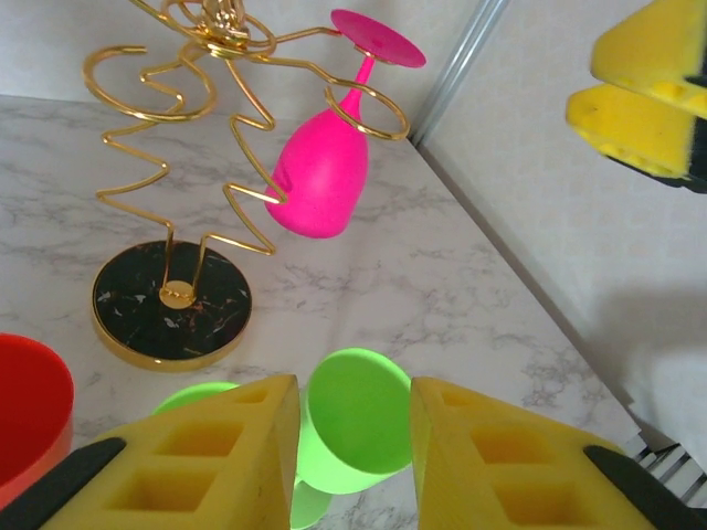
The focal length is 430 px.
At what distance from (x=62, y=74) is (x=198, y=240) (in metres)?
0.301

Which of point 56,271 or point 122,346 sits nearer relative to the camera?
point 122,346

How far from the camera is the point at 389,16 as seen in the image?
718 mm

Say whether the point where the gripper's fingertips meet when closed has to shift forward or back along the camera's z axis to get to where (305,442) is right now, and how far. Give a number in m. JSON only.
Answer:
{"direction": "forward", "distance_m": 0.165}

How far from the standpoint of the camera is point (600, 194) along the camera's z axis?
0.678 metres

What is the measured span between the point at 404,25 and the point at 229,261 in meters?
0.535

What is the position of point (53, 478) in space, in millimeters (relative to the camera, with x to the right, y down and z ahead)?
(-38, 28, 55)

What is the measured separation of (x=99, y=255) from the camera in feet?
1.501

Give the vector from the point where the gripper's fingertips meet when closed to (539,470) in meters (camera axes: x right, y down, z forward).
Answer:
(0.024, -0.002, -0.038)

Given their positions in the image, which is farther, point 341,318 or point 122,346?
point 341,318

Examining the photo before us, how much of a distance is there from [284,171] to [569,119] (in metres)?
0.223

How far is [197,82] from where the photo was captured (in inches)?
25.94

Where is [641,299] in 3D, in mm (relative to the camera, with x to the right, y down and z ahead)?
(436, 55, 646)

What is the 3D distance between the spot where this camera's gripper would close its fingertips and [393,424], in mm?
207

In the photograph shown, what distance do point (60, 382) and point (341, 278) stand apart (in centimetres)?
38.2

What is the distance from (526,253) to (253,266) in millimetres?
518

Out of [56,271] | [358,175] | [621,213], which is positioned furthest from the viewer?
[621,213]

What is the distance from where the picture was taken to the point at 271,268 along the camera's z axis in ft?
1.773

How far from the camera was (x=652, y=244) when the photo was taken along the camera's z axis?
0.627m

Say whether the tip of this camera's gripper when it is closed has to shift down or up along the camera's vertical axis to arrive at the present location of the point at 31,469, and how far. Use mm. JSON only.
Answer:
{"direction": "down", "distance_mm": 62}

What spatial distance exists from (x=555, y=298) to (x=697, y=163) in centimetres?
60.8

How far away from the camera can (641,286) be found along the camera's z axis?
2.114 feet

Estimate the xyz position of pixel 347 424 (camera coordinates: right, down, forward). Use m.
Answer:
(-0.003, 0.107, 0.285)

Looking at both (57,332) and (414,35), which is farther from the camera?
(414,35)

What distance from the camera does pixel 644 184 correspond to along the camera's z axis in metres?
0.626

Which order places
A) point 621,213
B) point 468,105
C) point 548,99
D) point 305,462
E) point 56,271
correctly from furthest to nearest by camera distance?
point 468,105, point 548,99, point 621,213, point 56,271, point 305,462

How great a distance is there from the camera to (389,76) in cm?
82.0
